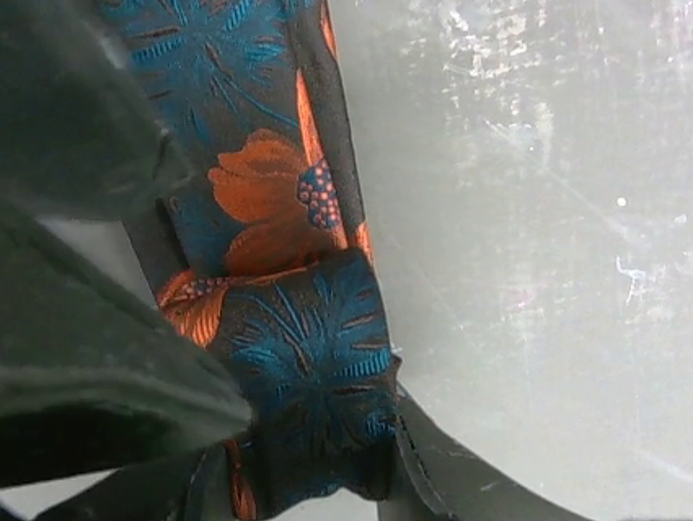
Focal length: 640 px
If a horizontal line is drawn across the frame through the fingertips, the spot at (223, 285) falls above it.
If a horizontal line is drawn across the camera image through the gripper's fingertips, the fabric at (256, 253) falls above it.
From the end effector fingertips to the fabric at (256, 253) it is 4.0cm.
